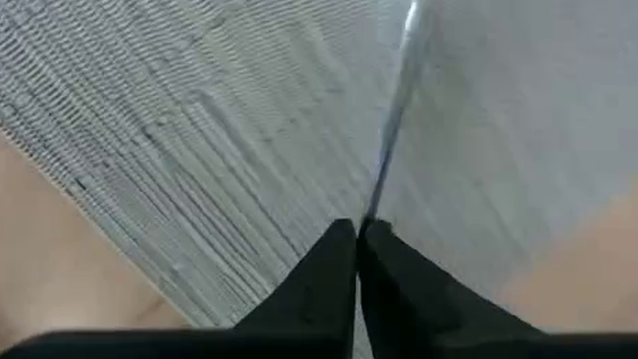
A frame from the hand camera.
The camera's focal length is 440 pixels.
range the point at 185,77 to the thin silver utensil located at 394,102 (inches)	2.2
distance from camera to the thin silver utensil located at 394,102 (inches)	4.7
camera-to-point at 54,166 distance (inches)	4.1
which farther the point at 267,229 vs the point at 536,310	point at 536,310
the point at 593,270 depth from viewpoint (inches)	6.2
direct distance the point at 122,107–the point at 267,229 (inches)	1.9
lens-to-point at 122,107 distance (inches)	4.1
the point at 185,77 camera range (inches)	4.1
